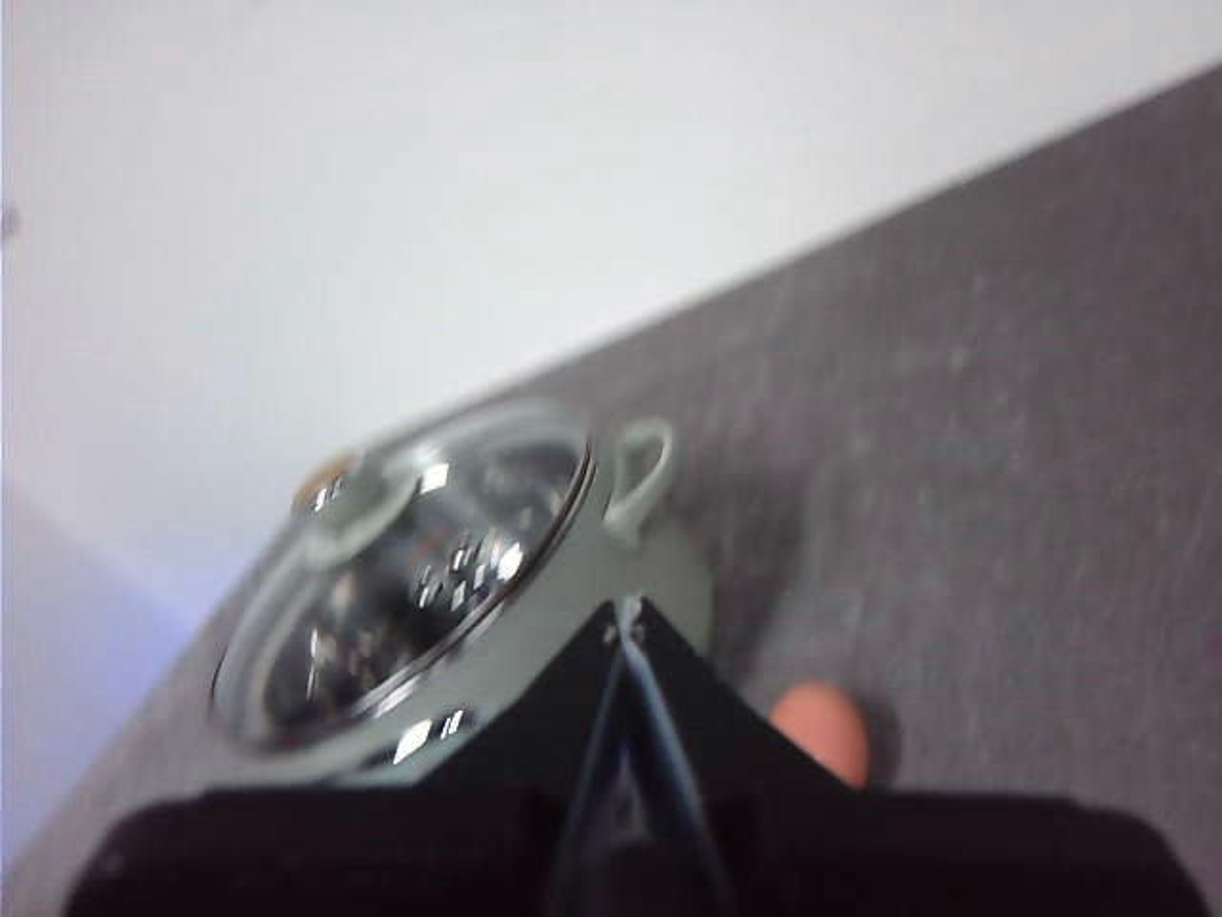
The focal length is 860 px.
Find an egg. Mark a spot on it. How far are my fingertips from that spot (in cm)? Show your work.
Where the fingertips would meet: pixel (625, 622), depth: about 13.4 cm
Egg: pixel (827, 732), depth: about 34.4 cm
Forward = object depth - fingertip depth = 34.4 - 13.4 = 21.0 cm
Right of the fingertips: about 8.0 cm
Down from the fingertips: about 8.4 cm
Total distance = sqrt(forward^2 + right^2 + down^2) = sqrt(21.0^2 + 8.0^2 + 8.4^2) = 24.0 cm
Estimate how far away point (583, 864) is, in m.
0.09
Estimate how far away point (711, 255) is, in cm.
83.2
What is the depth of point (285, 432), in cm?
112.2
